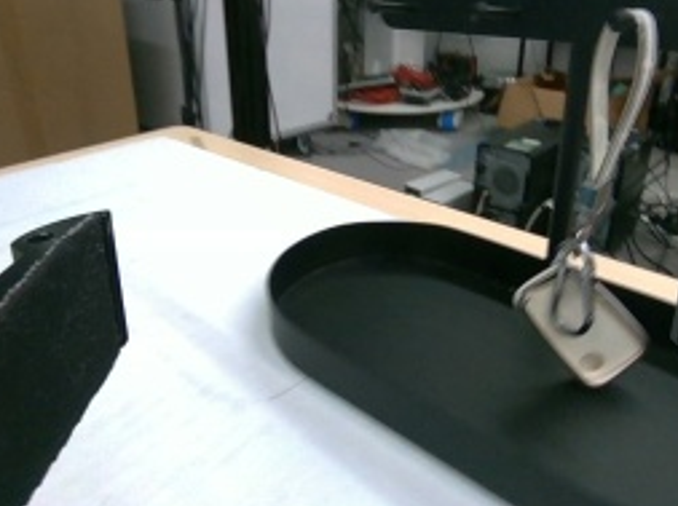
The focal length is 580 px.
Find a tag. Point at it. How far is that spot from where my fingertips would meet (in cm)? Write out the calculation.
Where the fingertips would meet: at (380, 242), depth ~ 11.2 cm
Tag: at (596, 352), depth ~ 29.4 cm
Forward = object depth - fingertip depth = 29.4 - 11.2 = 18.2 cm
Right of the fingertips ~ 12.4 cm
Down from the fingertips ~ 6.7 cm
Distance = sqrt(forward**2 + right**2 + down**2) = sqrt(18.2**2 + 12.4**2 + 6.7**2) = 23.0 cm
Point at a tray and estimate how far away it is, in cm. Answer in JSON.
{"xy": [628, 456], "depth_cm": 26.1}
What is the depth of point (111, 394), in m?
0.303
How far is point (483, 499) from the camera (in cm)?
24.2
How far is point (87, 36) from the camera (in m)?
1.959
